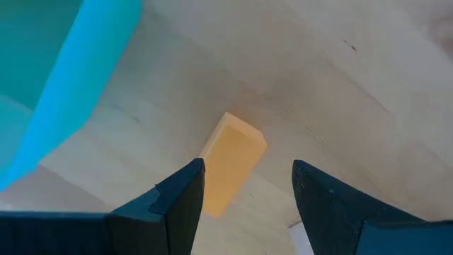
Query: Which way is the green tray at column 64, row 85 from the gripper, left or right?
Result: Left
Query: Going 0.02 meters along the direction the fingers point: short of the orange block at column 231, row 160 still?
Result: Yes
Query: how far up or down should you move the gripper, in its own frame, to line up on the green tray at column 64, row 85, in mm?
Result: Up 39 millimeters
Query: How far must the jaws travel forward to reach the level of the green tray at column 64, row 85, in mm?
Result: 8 millimeters
